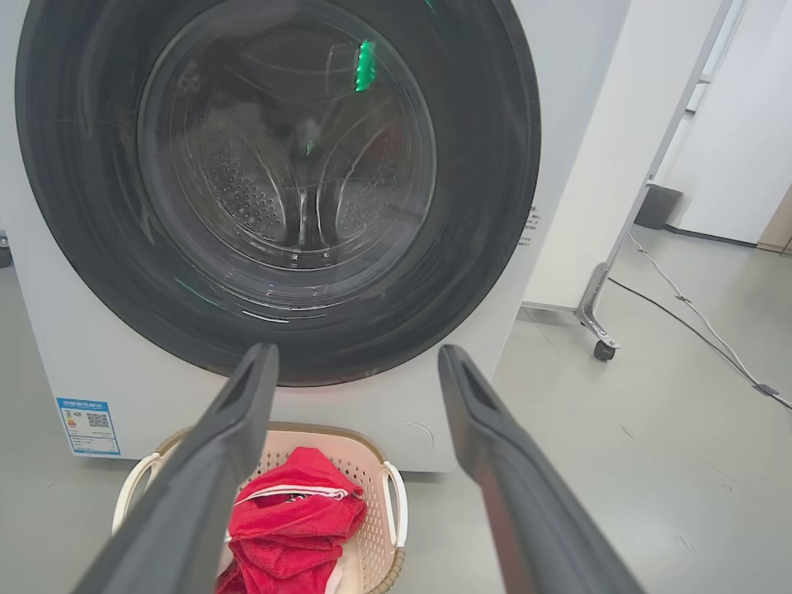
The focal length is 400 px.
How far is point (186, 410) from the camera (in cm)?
52.6
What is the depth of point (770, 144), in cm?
225.1
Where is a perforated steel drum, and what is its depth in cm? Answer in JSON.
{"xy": [224, 197], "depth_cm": 45.3}
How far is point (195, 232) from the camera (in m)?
0.44
